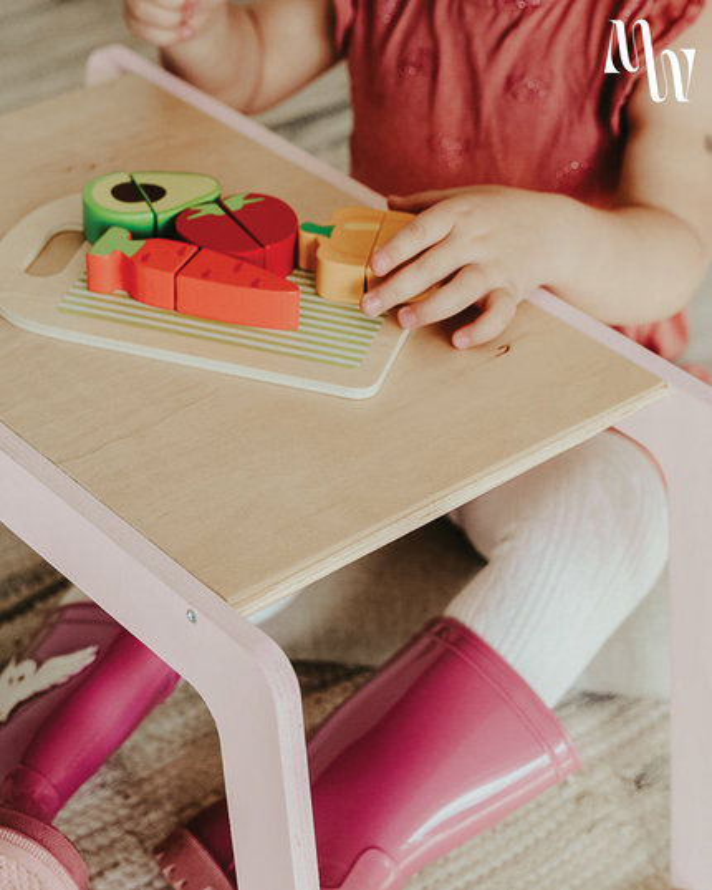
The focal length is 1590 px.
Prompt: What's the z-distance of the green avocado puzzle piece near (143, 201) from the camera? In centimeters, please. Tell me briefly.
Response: The green avocado puzzle piece near (143, 201) lies at roughly 80.4cm from the camera.

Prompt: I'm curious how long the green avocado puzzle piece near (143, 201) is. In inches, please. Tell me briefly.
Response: Tip to tip, the green avocado puzzle piece near (143, 201) measures about 2.8in.

